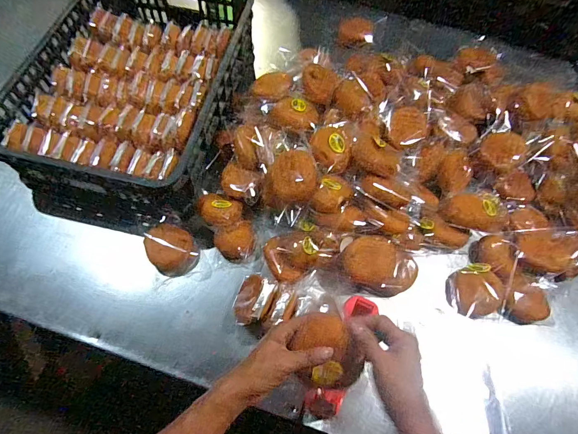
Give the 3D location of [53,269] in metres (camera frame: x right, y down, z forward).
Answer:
(-0.502, 0.113, 0.695)

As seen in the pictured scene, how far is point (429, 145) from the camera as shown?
76.6 cm

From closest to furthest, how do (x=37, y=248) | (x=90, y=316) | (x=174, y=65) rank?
1. (x=90, y=316)
2. (x=37, y=248)
3. (x=174, y=65)

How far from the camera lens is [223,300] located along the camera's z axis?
65.8 cm

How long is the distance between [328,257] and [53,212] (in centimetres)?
62.1

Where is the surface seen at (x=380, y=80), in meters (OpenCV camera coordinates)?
(0.240, -0.352, 0.892)

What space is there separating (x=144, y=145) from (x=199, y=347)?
436 mm

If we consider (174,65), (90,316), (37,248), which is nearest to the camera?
(90,316)

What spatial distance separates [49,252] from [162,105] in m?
0.409

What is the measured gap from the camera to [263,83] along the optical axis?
798mm

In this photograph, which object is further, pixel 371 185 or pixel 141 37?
pixel 141 37

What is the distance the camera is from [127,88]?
0.788m

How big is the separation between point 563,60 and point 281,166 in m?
1.104

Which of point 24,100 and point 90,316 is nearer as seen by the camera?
point 90,316

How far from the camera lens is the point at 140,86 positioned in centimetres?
79.4

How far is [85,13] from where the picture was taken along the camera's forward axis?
87.3cm

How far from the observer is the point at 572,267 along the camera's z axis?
0.688 meters

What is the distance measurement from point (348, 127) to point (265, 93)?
0.226 m

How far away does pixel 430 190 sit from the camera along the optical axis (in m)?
0.742

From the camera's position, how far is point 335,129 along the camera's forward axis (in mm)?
680

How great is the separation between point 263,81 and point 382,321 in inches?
24.45

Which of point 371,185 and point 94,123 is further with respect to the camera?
point 94,123

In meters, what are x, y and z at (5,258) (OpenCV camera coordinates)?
(-0.611, 0.090, 0.703)
